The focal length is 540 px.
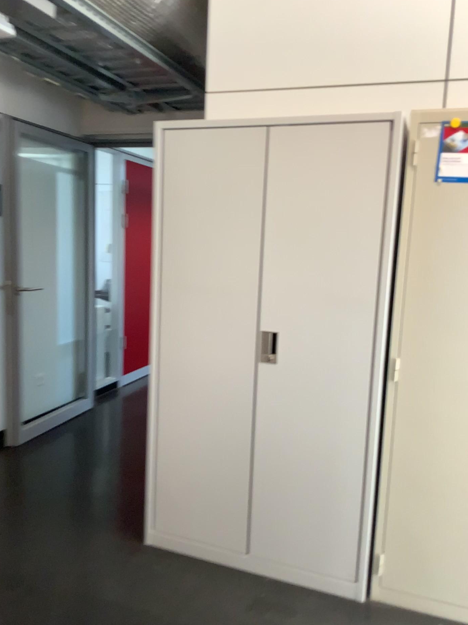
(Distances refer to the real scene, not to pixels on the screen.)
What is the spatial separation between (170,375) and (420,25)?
6.13ft

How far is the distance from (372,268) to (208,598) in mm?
1441

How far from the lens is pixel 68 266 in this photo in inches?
165

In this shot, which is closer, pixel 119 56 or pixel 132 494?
pixel 119 56

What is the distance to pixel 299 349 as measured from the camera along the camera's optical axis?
2.14 meters

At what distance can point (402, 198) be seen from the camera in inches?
77.1

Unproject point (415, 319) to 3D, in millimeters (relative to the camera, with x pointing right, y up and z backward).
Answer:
(674, -26, -1992)

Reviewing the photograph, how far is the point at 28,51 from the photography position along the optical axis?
2.73m

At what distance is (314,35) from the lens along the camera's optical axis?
2473mm

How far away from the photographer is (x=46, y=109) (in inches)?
149

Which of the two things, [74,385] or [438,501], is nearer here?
[438,501]

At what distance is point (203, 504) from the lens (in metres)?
2.37

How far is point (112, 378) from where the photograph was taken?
16.3ft

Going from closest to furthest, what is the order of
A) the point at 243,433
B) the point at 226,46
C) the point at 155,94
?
the point at 243,433
the point at 226,46
the point at 155,94

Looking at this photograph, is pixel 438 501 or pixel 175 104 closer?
pixel 438 501

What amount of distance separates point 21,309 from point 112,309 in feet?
4.51

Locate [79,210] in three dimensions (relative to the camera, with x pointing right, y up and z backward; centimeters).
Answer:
(-122, 80, -423)

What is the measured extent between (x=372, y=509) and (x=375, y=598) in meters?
0.38

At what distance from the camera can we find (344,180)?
2.00 m

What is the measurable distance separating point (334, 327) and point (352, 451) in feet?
1.62

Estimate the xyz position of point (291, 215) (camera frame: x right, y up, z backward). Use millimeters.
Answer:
(224, 375, -2086)

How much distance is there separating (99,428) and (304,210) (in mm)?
2593

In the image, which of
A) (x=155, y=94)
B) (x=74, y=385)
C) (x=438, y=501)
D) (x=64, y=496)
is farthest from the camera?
(x=74, y=385)
